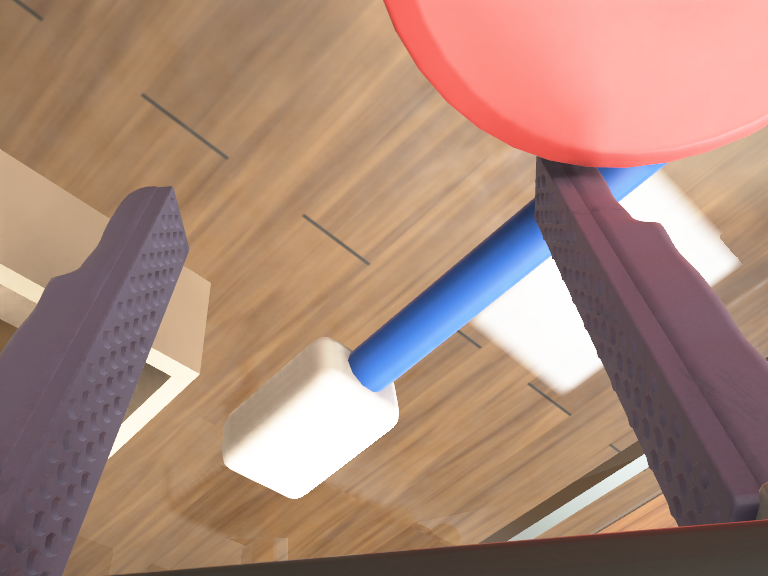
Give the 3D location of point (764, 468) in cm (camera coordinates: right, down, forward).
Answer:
(4.2, 2.0, 7.9)

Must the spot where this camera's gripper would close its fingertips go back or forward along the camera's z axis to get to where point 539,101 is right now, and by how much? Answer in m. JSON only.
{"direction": "back", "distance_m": 0.035}

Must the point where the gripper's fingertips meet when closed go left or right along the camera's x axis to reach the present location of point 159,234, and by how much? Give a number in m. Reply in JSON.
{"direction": "left", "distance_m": 0.040}

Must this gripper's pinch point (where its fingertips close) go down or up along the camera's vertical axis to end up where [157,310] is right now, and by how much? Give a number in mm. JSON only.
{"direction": "down", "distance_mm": 24}

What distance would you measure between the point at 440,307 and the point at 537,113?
0.092 meters

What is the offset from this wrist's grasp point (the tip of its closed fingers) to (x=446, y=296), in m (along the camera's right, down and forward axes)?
(0.024, 0.022, 0.048)

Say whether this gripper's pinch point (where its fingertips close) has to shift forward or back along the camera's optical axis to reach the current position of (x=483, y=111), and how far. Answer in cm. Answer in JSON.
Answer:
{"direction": "back", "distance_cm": 3.4}

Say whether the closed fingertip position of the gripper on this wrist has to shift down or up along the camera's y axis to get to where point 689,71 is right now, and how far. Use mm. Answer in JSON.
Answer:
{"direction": "up", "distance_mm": 19}

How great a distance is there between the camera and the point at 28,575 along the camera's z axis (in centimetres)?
8.8

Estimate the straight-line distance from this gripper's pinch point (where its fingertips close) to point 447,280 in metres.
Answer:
0.058

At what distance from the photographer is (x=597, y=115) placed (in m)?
0.135

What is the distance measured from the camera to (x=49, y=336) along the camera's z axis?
0.372 ft

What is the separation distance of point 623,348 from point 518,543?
0.182 feet

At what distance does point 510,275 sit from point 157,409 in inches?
4.13

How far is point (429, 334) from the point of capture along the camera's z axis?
0.720 feet

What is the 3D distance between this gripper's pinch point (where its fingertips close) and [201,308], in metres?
0.068

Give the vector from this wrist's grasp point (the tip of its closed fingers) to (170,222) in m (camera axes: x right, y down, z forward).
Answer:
(-0.040, 0.006, -0.010)

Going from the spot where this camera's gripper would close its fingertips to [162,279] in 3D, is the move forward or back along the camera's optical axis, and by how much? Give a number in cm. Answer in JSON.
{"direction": "back", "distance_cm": 2.0}

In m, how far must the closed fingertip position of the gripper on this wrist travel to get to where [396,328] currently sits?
0.066

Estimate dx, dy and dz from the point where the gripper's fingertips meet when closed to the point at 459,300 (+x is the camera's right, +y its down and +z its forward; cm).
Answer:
(2.8, 2.3, 4.7)
